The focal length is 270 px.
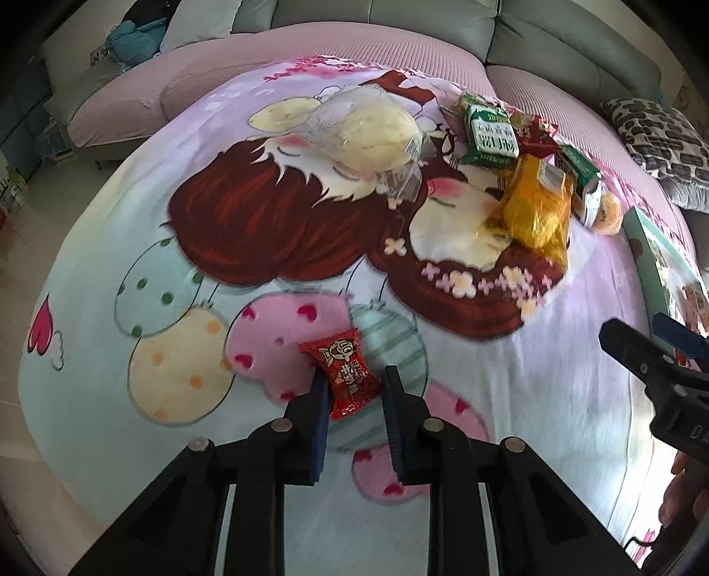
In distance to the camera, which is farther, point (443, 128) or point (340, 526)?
point (443, 128)

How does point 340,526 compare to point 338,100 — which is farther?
point 338,100

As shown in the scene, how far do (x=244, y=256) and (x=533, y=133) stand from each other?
0.27 meters

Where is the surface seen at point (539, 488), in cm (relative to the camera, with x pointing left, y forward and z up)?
(-4.9, 4.7, -4.9)

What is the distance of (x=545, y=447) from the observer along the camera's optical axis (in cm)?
10.8

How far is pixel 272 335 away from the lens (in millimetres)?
124

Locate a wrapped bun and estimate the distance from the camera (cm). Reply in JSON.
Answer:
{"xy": [368, 133], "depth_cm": 13.9}

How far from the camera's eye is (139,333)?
4.34 inches

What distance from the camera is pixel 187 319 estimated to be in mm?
118

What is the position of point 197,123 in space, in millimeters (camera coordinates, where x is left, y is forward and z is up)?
(152, 189, 176)

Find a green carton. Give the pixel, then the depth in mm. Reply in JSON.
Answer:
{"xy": [490, 133], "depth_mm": 174}

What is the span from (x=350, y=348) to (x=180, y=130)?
0.26m

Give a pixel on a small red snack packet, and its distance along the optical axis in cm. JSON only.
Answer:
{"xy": [344, 372], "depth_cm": 11.3}

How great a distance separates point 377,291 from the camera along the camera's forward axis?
0.14 meters

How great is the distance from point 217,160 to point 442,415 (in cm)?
21.9

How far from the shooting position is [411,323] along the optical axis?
133 mm

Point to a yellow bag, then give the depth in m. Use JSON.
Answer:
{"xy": [536, 208], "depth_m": 0.130}

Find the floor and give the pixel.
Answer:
(27, 231)

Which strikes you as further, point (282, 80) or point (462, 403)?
point (282, 80)

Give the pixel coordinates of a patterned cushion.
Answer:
(656,133)

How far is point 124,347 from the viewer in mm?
106

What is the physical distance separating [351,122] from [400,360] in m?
0.14

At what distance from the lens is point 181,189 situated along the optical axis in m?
0.15
